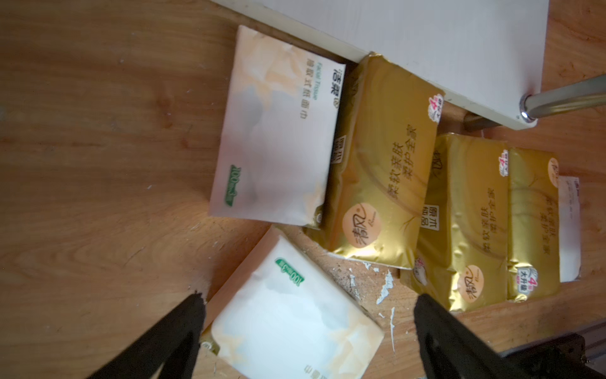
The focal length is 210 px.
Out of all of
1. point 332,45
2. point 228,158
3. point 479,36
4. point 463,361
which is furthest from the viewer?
point 479,36

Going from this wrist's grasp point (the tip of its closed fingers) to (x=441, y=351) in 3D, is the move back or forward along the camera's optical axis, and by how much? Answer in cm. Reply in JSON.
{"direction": "back", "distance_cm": 1.8}

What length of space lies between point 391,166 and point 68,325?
27.6cm

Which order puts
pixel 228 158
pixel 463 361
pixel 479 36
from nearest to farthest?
pixel 463 361 < pixel 228 158 < pixel 479 36

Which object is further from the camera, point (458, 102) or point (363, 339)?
point (458, 102)

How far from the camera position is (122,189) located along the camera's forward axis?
0.174 m

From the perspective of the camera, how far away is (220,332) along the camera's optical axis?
14.6cm

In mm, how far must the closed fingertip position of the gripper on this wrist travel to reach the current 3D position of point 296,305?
77

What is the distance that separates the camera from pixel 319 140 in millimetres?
172

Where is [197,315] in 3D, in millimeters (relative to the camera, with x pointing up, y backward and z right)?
(-54, -92, -48)

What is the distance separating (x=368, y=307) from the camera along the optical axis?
24.6 cm

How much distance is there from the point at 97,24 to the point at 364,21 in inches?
8.53

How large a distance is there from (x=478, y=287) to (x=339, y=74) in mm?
223

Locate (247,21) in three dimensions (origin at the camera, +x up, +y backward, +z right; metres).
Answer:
(0.149, -0.208, -0.057)

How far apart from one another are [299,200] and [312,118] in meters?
0.062

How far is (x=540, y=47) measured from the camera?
24.7cm

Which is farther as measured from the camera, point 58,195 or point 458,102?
point 458,102

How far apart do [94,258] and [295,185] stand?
169 mm

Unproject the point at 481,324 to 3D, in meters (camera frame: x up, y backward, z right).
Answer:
(-0.189, -0.302, 0.250)

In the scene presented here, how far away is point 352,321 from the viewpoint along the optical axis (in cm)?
17.9

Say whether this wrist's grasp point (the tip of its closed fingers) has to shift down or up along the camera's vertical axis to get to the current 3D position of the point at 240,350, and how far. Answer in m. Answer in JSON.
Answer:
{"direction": "down", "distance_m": 0.060}

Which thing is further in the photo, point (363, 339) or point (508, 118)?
point (508, 118)

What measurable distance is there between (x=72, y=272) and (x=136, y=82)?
0.149 m

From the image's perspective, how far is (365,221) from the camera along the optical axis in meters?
0.163

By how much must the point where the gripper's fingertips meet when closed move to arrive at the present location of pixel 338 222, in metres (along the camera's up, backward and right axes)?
(0.023, -0.068, 0.025)

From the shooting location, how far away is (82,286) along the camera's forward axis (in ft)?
0.542

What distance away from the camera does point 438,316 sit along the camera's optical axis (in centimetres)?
7.7
